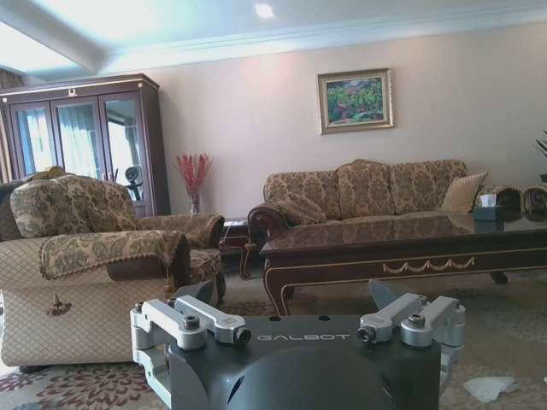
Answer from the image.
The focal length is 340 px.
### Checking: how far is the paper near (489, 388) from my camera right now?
1.21 m

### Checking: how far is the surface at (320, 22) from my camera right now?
3.49 m

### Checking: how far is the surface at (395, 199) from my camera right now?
3.32 m

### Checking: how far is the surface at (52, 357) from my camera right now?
1.57 m

